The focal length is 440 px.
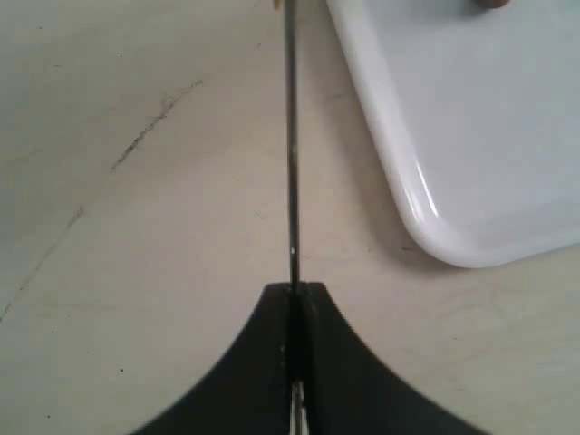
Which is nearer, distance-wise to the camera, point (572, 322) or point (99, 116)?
point (572, 322)

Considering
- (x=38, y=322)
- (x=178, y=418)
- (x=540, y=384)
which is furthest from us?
(x=38, y=322)

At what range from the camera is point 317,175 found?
222mm

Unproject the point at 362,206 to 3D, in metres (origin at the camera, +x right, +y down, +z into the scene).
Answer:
(0.036, 0.004, 0.217)

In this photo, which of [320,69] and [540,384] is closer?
[540,384]

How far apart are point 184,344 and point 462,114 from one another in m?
0.174

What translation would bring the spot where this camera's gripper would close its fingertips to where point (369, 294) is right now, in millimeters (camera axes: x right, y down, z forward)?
(37, 14, 91)

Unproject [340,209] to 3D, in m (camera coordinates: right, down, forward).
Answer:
(0.026, 0.006, 0.218)

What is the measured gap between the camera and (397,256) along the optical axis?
211 mm

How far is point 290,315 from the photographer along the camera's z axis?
0.099m

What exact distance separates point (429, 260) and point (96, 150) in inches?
6.99

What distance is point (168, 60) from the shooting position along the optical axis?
24.0 centimetres

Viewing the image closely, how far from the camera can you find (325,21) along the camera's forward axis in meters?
0.234

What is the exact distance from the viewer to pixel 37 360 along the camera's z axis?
223 millimetres

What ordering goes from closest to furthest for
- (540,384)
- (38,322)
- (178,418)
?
(178,418) → (540,384) → (38,322)

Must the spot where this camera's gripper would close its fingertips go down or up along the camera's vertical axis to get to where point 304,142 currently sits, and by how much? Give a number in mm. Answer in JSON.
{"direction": "up", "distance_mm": 59}

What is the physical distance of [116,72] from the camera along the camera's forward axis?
0.243 metres

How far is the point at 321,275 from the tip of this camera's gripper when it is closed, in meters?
0.096

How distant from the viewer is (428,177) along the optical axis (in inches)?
8.43

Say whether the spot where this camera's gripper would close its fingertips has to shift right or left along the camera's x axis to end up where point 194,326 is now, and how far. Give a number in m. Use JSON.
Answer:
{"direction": "left", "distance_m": 0.047}

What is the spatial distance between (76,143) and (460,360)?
218mm

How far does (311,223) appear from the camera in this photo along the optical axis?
218 millimetres

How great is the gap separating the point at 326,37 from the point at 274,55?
0.094 feet

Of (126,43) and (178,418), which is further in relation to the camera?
(126,43)

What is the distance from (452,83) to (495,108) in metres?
0.023

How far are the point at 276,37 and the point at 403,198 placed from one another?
0.351 feet

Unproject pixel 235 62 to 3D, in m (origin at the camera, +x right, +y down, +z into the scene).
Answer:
(-0.028, -0.071, 0.236)
